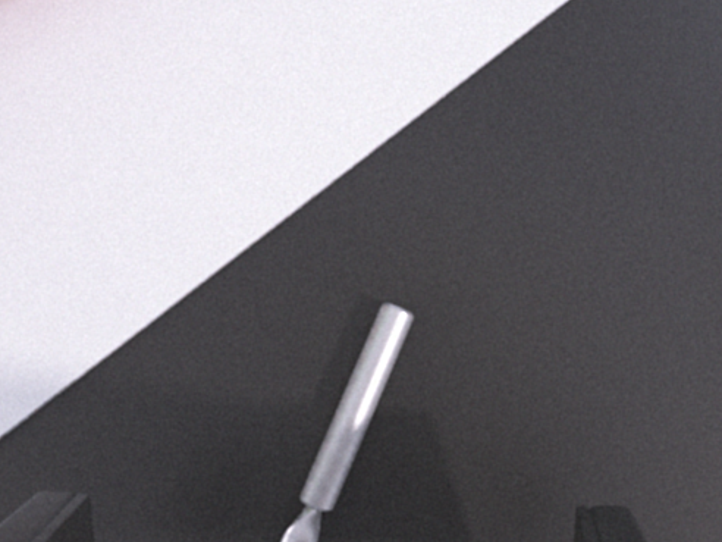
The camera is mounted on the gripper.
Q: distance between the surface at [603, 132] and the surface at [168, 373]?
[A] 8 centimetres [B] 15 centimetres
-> A
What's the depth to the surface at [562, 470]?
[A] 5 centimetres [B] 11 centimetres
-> B
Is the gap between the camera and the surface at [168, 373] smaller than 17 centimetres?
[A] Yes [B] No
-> A
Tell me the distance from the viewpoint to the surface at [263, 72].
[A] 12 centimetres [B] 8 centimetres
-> A
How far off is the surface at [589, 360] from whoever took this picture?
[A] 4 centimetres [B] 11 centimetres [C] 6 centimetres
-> B
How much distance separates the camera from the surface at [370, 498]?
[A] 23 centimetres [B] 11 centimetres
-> B
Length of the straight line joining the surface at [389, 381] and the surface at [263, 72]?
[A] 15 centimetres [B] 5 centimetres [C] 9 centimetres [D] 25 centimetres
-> B
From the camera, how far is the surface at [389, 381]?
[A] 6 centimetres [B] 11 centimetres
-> B
